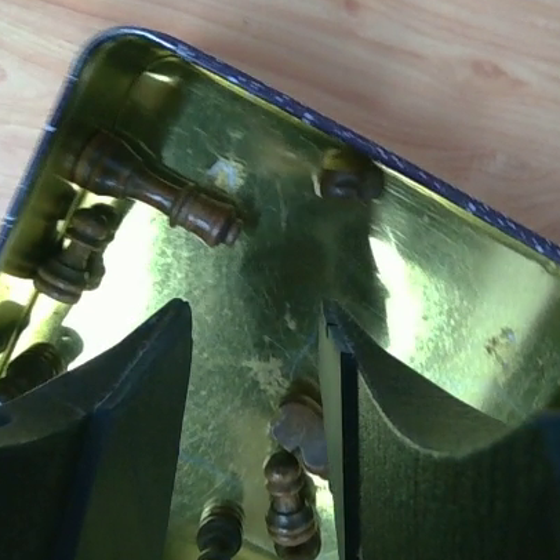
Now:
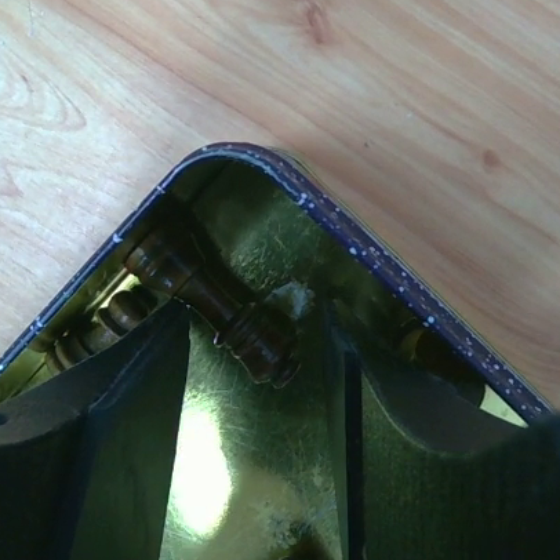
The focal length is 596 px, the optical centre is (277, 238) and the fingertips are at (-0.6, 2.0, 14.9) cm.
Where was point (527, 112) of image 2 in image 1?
out of view
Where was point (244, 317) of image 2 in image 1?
[183, 197]
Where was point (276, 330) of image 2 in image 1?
[215, 201]
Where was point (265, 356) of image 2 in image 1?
[207, 230]
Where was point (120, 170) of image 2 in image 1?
[48, 105]
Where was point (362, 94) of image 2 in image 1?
out of view
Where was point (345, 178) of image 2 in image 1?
[239, 57]
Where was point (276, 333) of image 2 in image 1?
[216, 203]
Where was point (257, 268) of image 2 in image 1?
[187, 157]
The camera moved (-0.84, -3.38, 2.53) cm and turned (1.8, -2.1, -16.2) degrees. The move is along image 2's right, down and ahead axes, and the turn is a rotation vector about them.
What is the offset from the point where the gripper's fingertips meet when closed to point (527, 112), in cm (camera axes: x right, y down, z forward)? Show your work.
Match in image 1: out of view, so can't triangulate
Depth by eye ≈ 14.5 cm
Right of the camera = (x - centre x) * depth / focal length = (527 - 277) * 14.5 / 596 = 6.1 cm
Down from the camera = (y - centre y) * depth / focal length = (112 - 238) * 14.5 / 596 = -3.1 cm
From the fingertips = (right, down, depth) - fingertips = (6.1, -3.1, 14.5) - (-0.6, 2.0, 14.9) = (6.7, -5.1, -0.4) cm
Between the fingers? no
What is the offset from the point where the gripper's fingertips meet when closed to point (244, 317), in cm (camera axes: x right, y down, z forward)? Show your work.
Match in image 1: (183, 197)
Lens distortion: small
Without the rotation = (183, 197) rotated by (-1.8, 2.1, 16.2) degrees = (218, 194)
Parallax in y = 194 - 317 = -123 px
Pixels from centre = 194 - 238 = -44 px
Depth = (focal length * move down - pixels from centre * move ahead) / parallax = (596 * (-3.38) - (-44) * 2.53) / (-123) = (-2014.48 - (-111.32)) / (-123) = -1903.16 / (-123) = 15.5 cm
Right of the camera = (x - centre x) * depth / focal length = (244 - 277) * 15.5 / 596 = -0.9 cm
Down from the camera = (y - centre y) * depth / focal length = (317 - 238) * 15.5 / 596 = 2.1 cm
From the fingertips = (right, down, depth) - fingertips = (-0.9, 2.1, 15.5) - (-0.6, 2.0, 14.9) = (-0.3, 0.1, 0.6) cm
Between the fingers? yes
